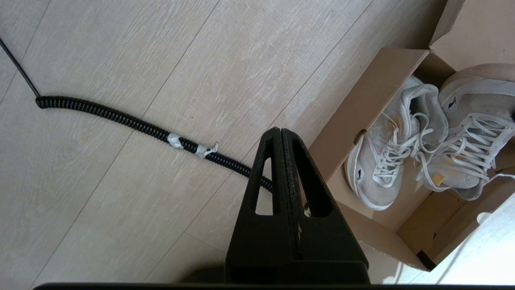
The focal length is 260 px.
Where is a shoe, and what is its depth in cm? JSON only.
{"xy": [392, 140], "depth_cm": 43.9}
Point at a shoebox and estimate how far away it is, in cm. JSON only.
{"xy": [417, 230], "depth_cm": 59.6}
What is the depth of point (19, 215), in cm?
54.5
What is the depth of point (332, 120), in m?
0.51
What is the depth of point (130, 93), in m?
0.47
